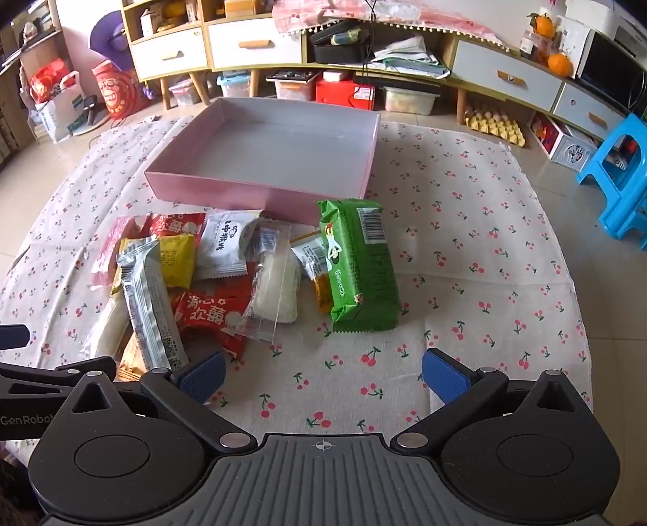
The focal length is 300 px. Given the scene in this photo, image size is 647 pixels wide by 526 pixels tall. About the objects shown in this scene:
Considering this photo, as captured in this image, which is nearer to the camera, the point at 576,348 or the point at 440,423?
the point at 440,423

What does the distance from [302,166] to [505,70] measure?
1.014 metres

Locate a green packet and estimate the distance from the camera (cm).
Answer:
[358,266], 22.3 cm

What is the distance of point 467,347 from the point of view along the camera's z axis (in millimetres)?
240

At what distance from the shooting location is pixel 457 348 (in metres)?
0.240

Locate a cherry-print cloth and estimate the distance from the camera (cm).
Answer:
(464, 251), 29.7 cm

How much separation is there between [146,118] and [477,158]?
140.9 cm

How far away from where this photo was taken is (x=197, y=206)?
319mm

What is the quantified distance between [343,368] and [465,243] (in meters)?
0.189

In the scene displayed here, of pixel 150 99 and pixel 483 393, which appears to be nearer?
pixel 483 393

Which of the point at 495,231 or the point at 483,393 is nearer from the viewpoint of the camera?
the point at 483,393

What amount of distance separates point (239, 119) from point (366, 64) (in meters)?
0.749

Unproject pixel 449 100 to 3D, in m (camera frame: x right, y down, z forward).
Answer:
(0.544, -0.783, 1.075)

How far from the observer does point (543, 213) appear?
32.1 cm

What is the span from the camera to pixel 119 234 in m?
0.262

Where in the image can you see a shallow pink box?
[259, 189]

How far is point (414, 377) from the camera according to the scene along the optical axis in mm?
227

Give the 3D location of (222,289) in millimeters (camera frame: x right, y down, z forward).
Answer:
(-92, 9, 262)

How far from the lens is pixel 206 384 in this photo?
0.337 feet

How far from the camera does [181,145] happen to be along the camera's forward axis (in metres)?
0.339
